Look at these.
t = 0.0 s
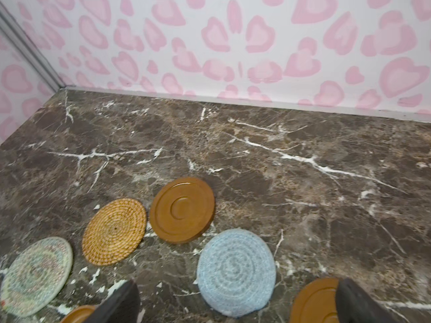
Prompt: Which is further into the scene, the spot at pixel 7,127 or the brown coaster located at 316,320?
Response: My answer is the spot at pixel 7,127.

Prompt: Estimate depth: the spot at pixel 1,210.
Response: 18.5 inches or so.

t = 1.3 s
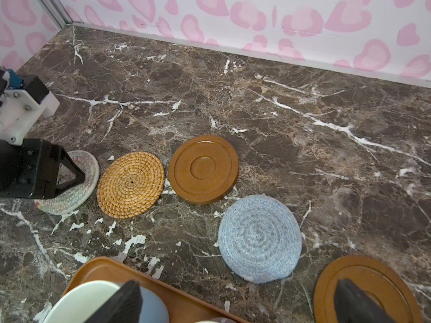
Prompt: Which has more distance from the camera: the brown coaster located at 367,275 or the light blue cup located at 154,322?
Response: The brown coaster is more distant.

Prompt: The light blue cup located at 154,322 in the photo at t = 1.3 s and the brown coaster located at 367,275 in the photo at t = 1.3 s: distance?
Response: roughly 9.1 inches

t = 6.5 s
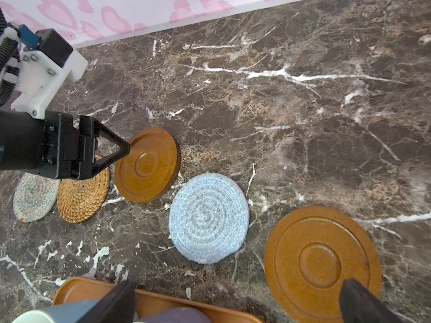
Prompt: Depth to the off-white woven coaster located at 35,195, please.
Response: The off-white woven coaster located at 35,195 sits about 16.6 inches away.

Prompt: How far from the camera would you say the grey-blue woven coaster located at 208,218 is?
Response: I'd say 11.0 inches.

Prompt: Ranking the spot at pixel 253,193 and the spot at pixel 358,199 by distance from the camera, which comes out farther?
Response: The spot at pixel 253,193 is deeper.

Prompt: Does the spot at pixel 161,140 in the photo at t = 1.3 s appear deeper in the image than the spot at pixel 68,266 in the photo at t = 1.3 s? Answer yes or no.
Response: yes

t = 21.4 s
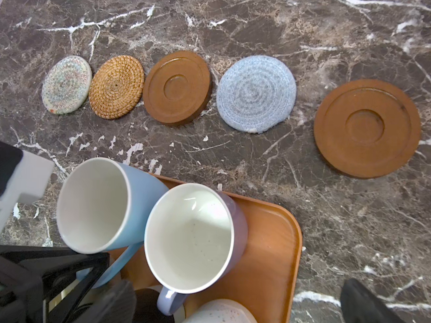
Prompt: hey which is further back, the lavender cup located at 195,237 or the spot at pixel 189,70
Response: The spot at pixel 189,70.

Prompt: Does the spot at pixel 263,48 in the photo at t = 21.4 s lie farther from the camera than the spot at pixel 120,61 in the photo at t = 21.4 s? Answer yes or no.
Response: no

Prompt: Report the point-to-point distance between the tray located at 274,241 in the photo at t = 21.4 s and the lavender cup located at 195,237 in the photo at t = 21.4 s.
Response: My estimate is 3.8 inches.

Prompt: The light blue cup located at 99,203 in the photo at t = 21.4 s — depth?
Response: Somewhere near 10.0 inches.

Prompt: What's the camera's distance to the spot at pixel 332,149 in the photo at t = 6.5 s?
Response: The depth is 9.8 inches.

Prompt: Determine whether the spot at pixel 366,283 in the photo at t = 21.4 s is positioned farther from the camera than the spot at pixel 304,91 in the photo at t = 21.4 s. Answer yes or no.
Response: no

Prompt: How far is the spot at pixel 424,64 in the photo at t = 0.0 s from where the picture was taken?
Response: Around 13.7 inches.

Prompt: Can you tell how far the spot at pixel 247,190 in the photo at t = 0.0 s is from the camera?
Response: Looks like 14.7 inches.

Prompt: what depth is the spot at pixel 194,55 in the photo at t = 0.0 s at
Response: It's about 19.8 inches away.

